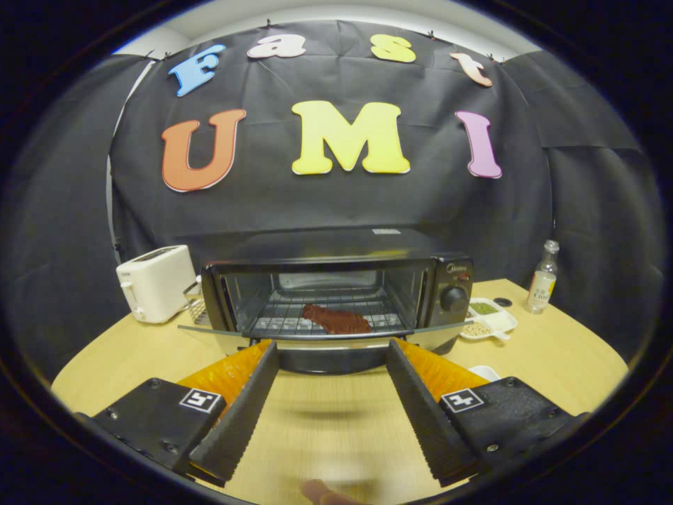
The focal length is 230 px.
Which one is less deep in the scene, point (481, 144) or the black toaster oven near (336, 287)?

The black toaster oven near (336, 287)

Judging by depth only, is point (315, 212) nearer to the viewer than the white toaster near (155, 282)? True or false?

False

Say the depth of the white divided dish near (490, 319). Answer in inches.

14.3 inches

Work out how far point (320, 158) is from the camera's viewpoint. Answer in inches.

23.9 inches

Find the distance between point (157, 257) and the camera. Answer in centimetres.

40.3 centimetres

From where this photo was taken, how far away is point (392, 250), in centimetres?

28.6 centimetres

